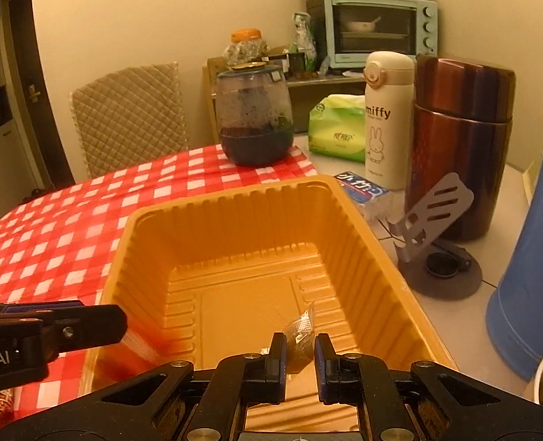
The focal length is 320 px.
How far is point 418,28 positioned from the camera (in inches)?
39.46

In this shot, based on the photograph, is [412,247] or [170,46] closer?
[412,247]

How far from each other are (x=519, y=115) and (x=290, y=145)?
2.574 ft

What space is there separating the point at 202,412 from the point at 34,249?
525 millimetres

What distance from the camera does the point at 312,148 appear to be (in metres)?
0.565

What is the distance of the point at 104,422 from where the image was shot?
5.3 centimetres

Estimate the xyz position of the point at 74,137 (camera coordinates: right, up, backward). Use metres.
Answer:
(-0.905, 0.404, -1.294)

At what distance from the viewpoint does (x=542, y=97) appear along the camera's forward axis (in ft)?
2.145

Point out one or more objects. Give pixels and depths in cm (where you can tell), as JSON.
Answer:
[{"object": "small clear-wrapped candy", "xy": [301, 332]}, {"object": "white Miffy bottle", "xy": [385, 121], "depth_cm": 38.6}, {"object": "brown flask", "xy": [460, 134], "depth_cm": 27.3}, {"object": "grey phone stand", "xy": [433, 222], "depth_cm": 25.8}, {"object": "orange plastic tray", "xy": [129, 233], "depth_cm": 29.3}]

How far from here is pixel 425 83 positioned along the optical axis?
0.285 m

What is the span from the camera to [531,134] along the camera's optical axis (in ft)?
2.437

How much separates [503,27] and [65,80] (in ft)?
5.449

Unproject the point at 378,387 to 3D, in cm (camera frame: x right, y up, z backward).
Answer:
(2.6, -4.1, -7.1)

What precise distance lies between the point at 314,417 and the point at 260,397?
136mm

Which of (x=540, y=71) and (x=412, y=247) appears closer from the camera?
(x=412, y=247)

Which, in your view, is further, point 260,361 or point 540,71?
point 540,71

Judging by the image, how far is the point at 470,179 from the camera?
289 millimetres

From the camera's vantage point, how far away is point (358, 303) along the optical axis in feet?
0.786
